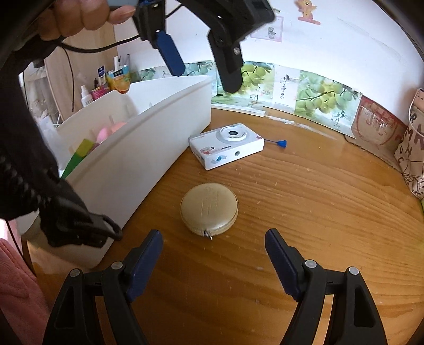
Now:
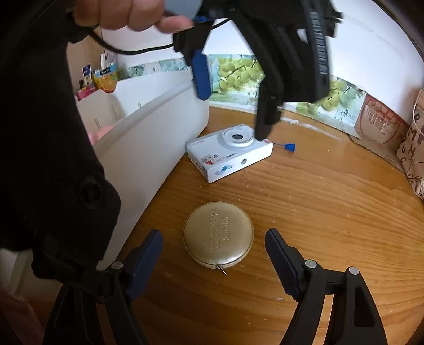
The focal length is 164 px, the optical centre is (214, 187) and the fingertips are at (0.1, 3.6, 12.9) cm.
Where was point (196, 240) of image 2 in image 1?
[190, 211]
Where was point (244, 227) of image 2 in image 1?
[230, 203]
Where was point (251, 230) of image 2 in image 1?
[236, 206]
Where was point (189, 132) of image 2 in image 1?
[192, 129]
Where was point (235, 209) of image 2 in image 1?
[224, 189]
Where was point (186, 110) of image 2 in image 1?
[191, 110]
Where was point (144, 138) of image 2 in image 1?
[153, 131]
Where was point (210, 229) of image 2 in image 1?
[201, 203]
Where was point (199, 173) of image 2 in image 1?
[198, 162]
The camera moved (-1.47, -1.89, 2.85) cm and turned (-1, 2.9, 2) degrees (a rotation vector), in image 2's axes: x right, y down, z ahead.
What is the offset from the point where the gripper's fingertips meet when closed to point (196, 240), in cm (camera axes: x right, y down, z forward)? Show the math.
In image 1: (190, 211)
Lens distortion: small
With the camera's turn undone = (190, 211) rotated by (1, -2.9, -2) degrees = (182, 209)
Parallax in y = 209 - 240 = -31 px
Pixels from centre = 209 - 187 = 22 px
Depth = (focal length * move down - pixels from centre * move ahead) / parallax = (164 * (-1.89) - 22 * 2.85) / (-31) = (-309.96 - 62.7) / (-31) = -372.66 / (-31) = 12.0 cm
Right of the camera = (x - centre x) * depth / focal length = (196 - 214) * 12.0 / 164 = -1.3 cm
Down from the camera = (y - centre y) * depth / focal length = (240 - 187) * 12.0 / 164 = 3.9 cm
Offset = (right, down, depth) - fingertips = (-1.3, 3.9, 12.0) - (0.1, 3.6, 12.9) = (-1.4, 0.3, -0.9) cm
Between the fingers? yes
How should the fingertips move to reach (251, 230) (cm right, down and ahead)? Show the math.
In image 1: (236, 206)
Lens distortion: small
With the camera's turn undone = (236, 206) rotated by (1, -2.9, -2) degrees = (228, 202)
Parallax in y = 202 - 230 = -28 px
Pixels from centre = 202 - 187 = 15 px
Depth = (focal length * move down - pixels from centre * move ahead) / parallax = (164 * (-1.89) - 15 * 2.85) / (-28) = (-309.96 - 42.75) / (-28) = -352.71 / (-28) = 12.6 cm
Right of the camera = (x - centre x) * depth / focal length = (251 - 214) * 12.6 / 164 = 2.8 cm
Down from the camera = (y - centre y) * depth / focal length = (230 - 187) * 12.6 / 164 = 3.3 cm
Offset = (right, down, depth) - fingertips = (2.8, 3.3, 12.6) - (0.1, 3.6, 12.9) = (2.7, -0.3, -0.3) cm
Between the fingers? maybe
